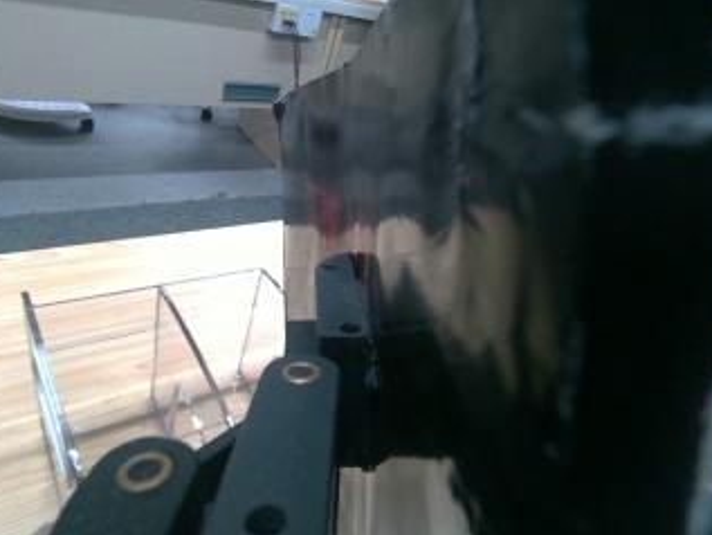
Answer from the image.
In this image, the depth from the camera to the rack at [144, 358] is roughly 16.2 inches.
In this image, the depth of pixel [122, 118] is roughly 78.9 inches.
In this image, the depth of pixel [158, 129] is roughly 80.1 inches.
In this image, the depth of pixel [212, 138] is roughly 83.7 inches.
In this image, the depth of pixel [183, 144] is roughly 78.2 inches.
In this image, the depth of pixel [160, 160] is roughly 72.2 inches.
